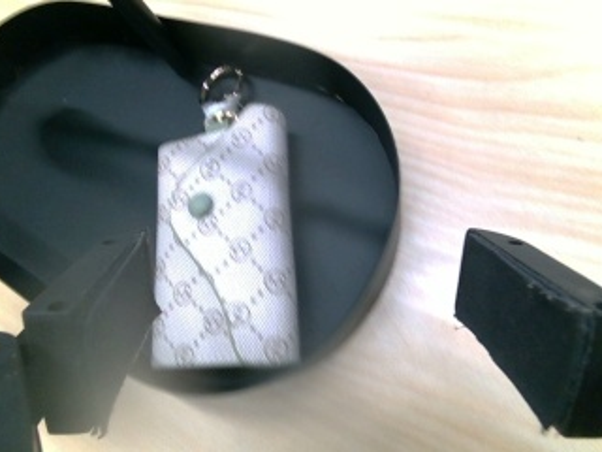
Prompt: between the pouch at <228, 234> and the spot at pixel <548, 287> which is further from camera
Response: the pouch at <228, 234>

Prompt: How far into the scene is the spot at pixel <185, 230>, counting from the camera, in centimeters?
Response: 16.0 cm.

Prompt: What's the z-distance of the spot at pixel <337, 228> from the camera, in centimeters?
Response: Depth: 17.2 cm.

